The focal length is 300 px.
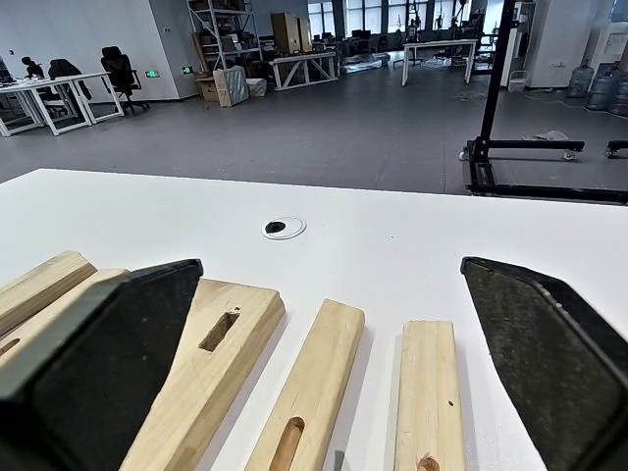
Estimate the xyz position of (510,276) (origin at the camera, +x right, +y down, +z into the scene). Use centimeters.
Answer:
(4.6, 0.6, 7.4)

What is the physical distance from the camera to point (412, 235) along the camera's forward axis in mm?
360

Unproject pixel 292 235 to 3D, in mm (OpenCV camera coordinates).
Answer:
(-41, -20, 381)

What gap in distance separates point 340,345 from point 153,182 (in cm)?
53.6

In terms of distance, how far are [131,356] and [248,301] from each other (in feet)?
0.618

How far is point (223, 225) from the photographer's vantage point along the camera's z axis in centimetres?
41.9

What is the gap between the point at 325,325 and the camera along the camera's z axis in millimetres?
230

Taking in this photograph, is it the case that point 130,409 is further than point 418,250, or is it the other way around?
point 418,250

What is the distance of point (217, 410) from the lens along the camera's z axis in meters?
0.192

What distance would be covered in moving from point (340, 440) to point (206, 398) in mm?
87

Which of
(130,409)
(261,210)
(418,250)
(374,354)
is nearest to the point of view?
(130,409)

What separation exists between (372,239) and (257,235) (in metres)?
0.149

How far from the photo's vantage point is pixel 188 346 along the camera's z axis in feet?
0.711

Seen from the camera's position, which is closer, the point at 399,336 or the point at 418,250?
the point at 399,336

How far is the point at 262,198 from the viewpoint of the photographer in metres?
0.478

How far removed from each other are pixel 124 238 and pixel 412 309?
0.389 metres

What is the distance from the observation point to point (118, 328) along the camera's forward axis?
0.062 metres

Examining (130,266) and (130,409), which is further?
(130,266)

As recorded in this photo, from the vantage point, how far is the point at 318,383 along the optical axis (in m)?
0.191

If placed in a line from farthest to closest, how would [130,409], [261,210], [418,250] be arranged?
[261,210]
[418,250]
[130,409]

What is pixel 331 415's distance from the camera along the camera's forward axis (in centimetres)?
17.7

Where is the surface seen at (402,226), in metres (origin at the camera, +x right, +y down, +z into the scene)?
(0.099, -0.031, 0.378)

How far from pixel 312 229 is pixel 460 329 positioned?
0.704 ft
